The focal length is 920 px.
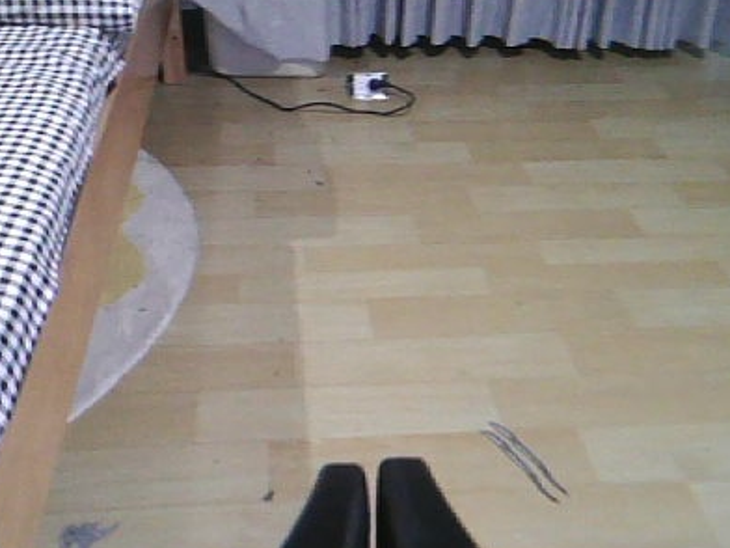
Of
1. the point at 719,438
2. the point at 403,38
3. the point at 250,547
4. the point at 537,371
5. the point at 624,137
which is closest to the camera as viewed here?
the point at 250,547

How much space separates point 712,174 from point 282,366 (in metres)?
1.129

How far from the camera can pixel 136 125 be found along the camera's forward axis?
174.3 cm

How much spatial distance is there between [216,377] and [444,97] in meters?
1.355

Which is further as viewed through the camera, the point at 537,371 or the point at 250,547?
the point at 537,371

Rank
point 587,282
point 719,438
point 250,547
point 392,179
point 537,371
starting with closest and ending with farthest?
1. point 250,547
2. point 719,438
3. point 537,371
4. point 587,282
5. point 392,179

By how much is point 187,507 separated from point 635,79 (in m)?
2.063

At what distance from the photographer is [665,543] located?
1196 millimetres

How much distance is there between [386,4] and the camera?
110.37 inches

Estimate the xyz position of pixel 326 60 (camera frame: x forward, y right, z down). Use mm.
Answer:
(2859, -117, -657)

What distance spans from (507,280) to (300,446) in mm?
622

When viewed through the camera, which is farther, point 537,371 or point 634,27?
point 634,27

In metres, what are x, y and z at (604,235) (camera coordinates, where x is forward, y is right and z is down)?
(1.867, 0.484, -0.077)

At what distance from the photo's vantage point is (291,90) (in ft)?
8.711

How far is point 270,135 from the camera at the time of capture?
2388 millimetres

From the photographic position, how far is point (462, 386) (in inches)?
61.33

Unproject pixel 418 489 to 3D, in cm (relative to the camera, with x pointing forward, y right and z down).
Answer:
(11.1, 0.6, 2.6)

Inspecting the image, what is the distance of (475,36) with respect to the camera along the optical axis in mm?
2878

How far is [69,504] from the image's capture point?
4.303ft

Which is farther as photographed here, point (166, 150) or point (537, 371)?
point (166, 150)

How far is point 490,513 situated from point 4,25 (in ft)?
3.564

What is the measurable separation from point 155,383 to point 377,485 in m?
1.487

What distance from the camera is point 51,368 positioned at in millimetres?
1041
